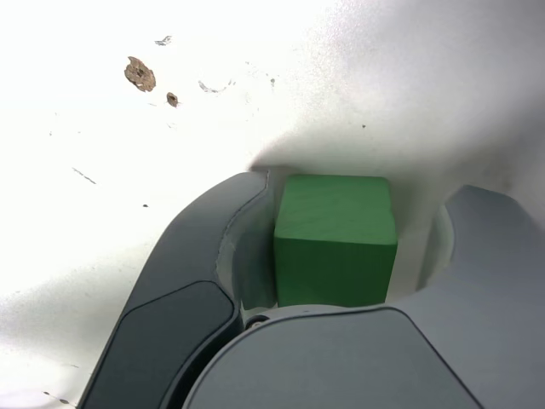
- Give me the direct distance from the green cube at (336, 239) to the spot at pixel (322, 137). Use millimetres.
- 43 millimetres
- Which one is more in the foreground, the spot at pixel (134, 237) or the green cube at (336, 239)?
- the green cube at (336, 239)
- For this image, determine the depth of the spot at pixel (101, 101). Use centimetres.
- 13.6 centimetres
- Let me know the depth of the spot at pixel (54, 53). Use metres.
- 0.127 metres
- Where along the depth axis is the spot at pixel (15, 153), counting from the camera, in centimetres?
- 16.0 centimetres
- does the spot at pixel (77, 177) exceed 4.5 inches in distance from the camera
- yep
